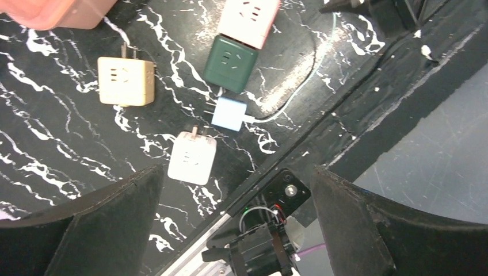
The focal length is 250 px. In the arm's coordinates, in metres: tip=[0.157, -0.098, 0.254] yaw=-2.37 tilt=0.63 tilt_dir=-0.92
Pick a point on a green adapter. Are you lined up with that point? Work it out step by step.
Green adapter: pixel (231, 61)
Going straight down, the gripper lands at: (224, 115)
Offset right in the image ~ 0.007 m
Offset up in the image ~ 0.072 m
Image right, in the arm's axes = (cos(yaw), sin(yaw)) = (cos(-2.37), sin(-2.37)) = (-0.717, -0.697)
Image up, in the arm's axes = (-sin(yaw), cos(yaw)) = (0.697, -0.717)
Move = offset right * image right + offset up * image up = 0.007 * (-0.717, -0.697) + 0.072 * (0.697, -0.717) = (0.045, -0.057) m
Target = tip + move = (0.157, -0.098) + (0.045, -0.057) = (0.202, -0.155) m
Length of the move = sqrt(0.045**2 + (-0.057)**2) = 0.073 m
Lined up (within 0.02 m)? 0.073 >= 0.02, so no
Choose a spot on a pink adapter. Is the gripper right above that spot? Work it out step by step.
Pink adapter: pixel (248, 14)
Going straight down, the gripper lands at: (224, 115)
Offset right in the image ~ 0.028 m
Offset up in the image ~ 0.126 m
Image right, in the arm's axes = (cos(yaw), sin(yaw)) = (cos(-2.37), sin(-2.37)) = (-0.717, -0.697)
Image up, in the arm's axes = (-sin(yaw), cos(yaw)) = (0.697, -0.717)
Move = offset right * image right + offset up * image up = 0.028 * (-0.717, -0.697) + 0.126 * (0.697, -0.717) = (0.068, -0.110) m
Target = tip + move = (0.157, -0.098) + (0.068, -0.110) = (0.225, -0.208) m
Length of the move = sqrt(0.068**2 + (-0.110)**2) = 0.129 m
Lined up (within 0.02 m)? 0.129 >= 0.02, so no
